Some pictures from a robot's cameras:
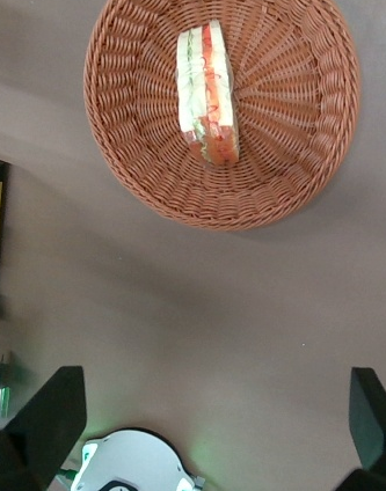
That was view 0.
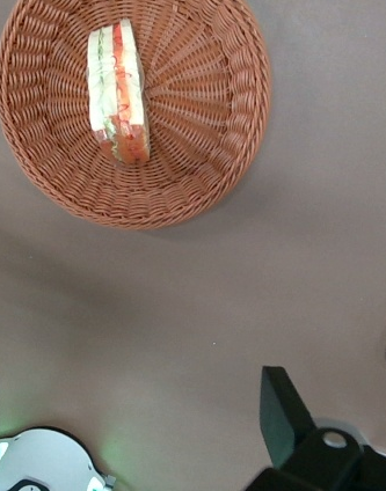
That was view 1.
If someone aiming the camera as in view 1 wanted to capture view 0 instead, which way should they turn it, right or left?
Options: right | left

left

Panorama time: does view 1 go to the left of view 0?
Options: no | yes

no

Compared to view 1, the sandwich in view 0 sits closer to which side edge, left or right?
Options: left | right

right

